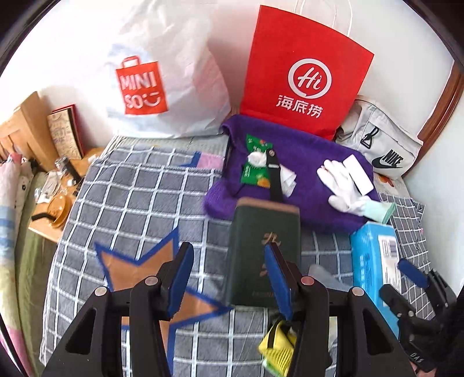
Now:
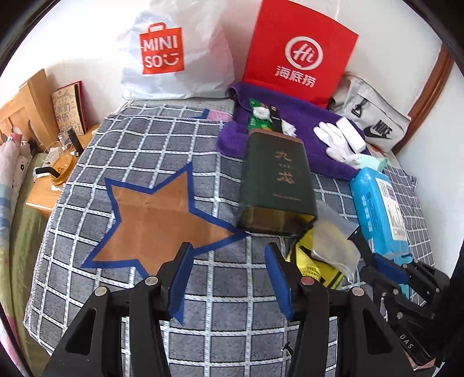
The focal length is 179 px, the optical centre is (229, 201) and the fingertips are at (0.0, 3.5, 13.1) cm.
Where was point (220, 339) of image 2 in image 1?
out of view
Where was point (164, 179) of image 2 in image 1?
[150, 248]
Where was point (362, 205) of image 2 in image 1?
[359, 264]
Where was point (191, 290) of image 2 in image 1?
[178, 354]
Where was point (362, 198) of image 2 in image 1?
[360, 257]
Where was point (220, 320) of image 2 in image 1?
out of view
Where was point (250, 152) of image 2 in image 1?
[237, 226]
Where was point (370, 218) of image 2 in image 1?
[365, 281]
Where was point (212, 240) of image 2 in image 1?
[197, 313]
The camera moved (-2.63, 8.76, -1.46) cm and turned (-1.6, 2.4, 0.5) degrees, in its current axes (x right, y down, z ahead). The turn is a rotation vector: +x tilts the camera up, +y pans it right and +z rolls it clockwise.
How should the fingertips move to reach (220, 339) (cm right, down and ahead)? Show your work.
In image 1: out of view, so can't triangulate
Estimated depth ≈ 14.4 cm
Right of the camera ≈ -0.9 cm
Down from the camera ≈ 14.2 cm
From the fingertips = (right, down, depth) - fingertips = (-0.9, 14.2, 14.4) - (0.0, 3.5, 13.1) = (-0.9, 10.7, 1.3) cm
Between the fingers? no
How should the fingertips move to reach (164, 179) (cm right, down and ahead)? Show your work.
In image 1: (150, 248)
Lens distortion: too large to triangulate
Estimated depth ≈ 22.7 cm
Right of the camera ≈ -8.6 cm
Down from the camera ≈ -3.0 cm
From the fingertips = (right, down, depth) - fingertips = (-8.6, -3.0, 22.7) - (0.0, 3.5, 13.1) = (-8.6, -6.5, 9.6) cm
Between the fingers? no
